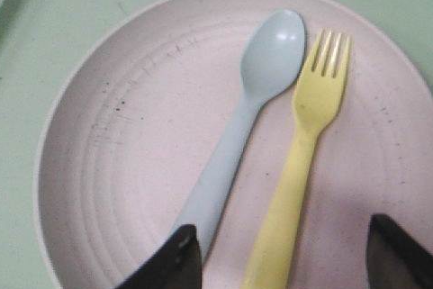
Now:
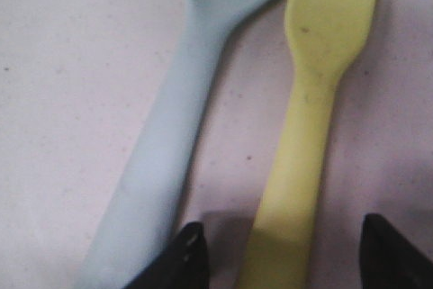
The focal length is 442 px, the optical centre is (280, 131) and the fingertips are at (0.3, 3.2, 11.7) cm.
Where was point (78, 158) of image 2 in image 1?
[175, 167]
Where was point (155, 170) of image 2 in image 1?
[217, 175]
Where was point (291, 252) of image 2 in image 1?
[289, 225]
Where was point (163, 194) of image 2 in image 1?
[220, 189]
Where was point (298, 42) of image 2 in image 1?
[298, 113]
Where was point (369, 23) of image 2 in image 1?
[338, 105]
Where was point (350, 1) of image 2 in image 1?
[328, 93]
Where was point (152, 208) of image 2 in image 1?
[214, 195]
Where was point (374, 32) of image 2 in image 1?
[341, 110]
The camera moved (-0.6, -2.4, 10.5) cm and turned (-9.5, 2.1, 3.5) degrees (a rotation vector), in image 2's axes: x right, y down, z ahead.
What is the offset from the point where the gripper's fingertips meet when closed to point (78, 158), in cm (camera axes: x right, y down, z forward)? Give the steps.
Match in image 1: (175, 167)
Lens distortion: small
With the camera's turn undone = (175, 167) rotated by (9.5, -2.1, -3.5) degrees = (158, 100)
Parallax in x = 158 - 78 = 80 px
Pixels from centre = 158 - 280 = -122 px
Depth = (focal length × move right - pixels from centre × move ahead) / parallax = (442 × (-0.6) - (-122) × 10.5) / 80 = (-265.2 - (-1281)) / 80 = 1015.8 / 80 = 12.7 cm
Right of the camera = (x - centre x) × depth / focal length = (78 - 280) × 12.7 / 442 = -5.8 cm
Down from the camera = (y - centre y) × depth / focal length = (158 - 131) × 12.7 / 442 = 0.8 cm
From the fingertips = (right, down, depth) - fingertips = (-5.8, 0.8, 12.7) - (0.3, 3.2, 11.7) = (-6.1, -2.4, 1.0) cm
Between the fingers? no
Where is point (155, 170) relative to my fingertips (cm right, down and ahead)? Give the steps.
Match in image 1: (217, 175)
Lens distortion: small
With the camera's turn undone = (217, 175) rotated by (9.5, -2.1, -3.5) degrees = (201, 106)
Parallax in y = 106 - 170 = -64 px
Pixels from centre = 106 - 131 = -25 px
Depth = (focal length × move down - pixels from centre × move ahead) / parallax = (442 × (-2.4) - (-25) × 10.5) / (-64) = (-1060.8 - (-262.5)) / (-64) = -798.3 / (-64) = 12.5 cm
Right of the camera = (x - centre x) × depth / focal length = (155 - 280) × 12.5 / 442 = -3.5 cm
Down from the camera = (y - centre y) × depth / focal length = (170 - 131) × 12.5 / 442 = 1.1 cm
From the fingertips = (right, down, depth) - fingertips = (-3.5, 1.1, 12.5) - (0.3, 3.2, 11.7) = (-3.8, -2.1, 0.8) cm
Between the fingers? no
